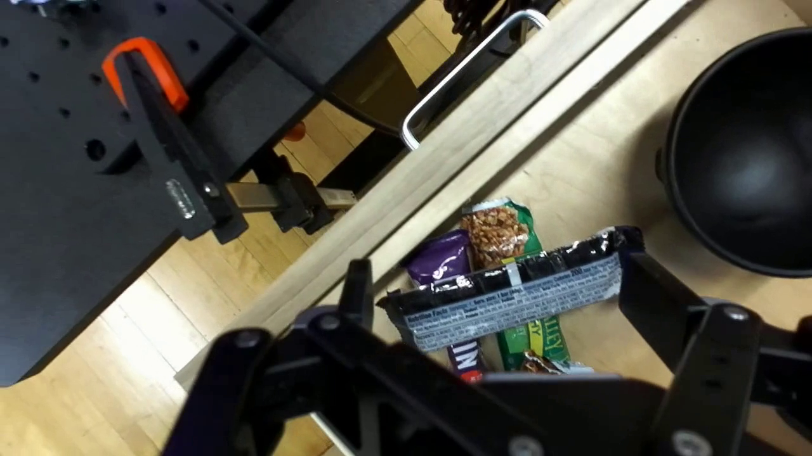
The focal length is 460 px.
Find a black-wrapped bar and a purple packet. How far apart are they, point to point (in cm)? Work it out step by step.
Black-wrapped bar: at (517, 301), depth: about 27.2 cm
Purple packet: at (443, 255), depth: about 28.7 cm
Gap across the image: about 5.0 cm
Depth gap = 28.7 - 27.2 = 1.5 cm
Distance = sqrt(gap across the image^2 + depth gap^2) = sqrt(5.0^2 + 1.5^2) = 5.2 cm
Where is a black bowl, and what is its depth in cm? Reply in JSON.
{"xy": [742, 158], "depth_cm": 27.3}
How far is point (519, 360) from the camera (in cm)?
28.9
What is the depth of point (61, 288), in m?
0.27
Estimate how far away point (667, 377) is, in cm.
30.3
